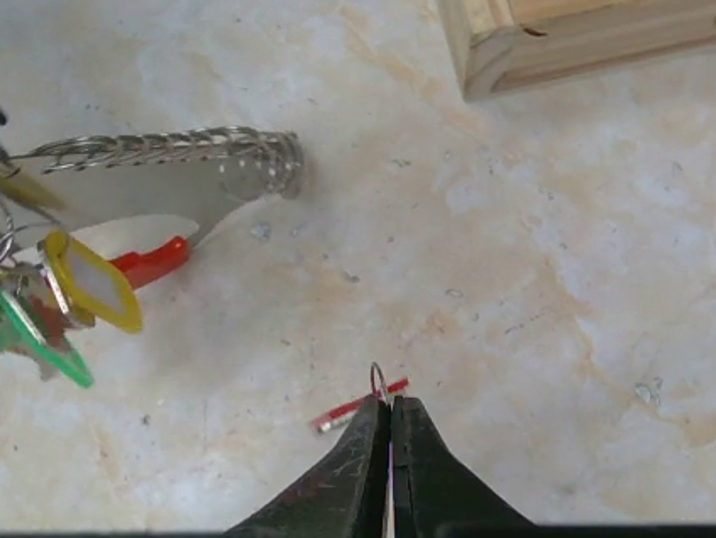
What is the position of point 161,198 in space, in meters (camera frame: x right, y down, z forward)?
(-0.065, -0.023, 0.230)

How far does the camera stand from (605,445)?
0.251 m

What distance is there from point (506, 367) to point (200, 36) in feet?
0.648

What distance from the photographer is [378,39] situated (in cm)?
29.9

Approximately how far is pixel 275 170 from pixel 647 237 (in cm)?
15.4

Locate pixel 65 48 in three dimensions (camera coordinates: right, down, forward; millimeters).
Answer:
(-129, -98, 312)

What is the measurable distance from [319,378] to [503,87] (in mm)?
143

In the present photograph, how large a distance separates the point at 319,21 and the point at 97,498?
22.2cm

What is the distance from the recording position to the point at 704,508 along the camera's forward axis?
0.795 feet

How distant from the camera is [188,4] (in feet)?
1.021

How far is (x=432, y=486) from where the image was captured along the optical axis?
0.295 ft

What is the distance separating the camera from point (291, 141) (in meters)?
0.286

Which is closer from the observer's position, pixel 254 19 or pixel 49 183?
pixel 49 183

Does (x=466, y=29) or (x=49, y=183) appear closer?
(x=49, y=183)

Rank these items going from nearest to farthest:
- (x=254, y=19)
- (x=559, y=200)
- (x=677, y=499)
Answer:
(x=677, y=499) → (x=559, y=200) → (x=254, y=19)

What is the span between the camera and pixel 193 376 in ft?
0.900

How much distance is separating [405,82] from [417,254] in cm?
7.7

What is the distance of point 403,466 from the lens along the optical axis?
9.9 cm

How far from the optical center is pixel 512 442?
10.06 inches

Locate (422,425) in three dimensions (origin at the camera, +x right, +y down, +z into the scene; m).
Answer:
(0.012, 0.029, 0.120)

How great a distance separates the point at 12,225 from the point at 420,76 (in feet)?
0.581

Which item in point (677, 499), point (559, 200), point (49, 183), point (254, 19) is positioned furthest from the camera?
point (254, 19)

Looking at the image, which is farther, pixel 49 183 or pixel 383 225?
pixel 383 225
